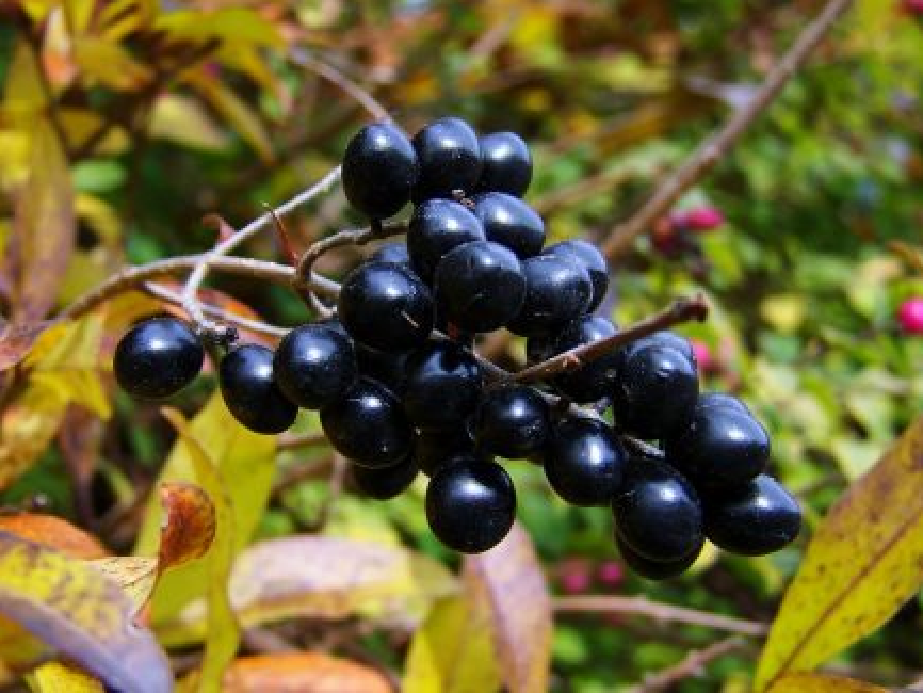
Looking at this picture, how long is the berry bunch (millimeters)?
52 mm
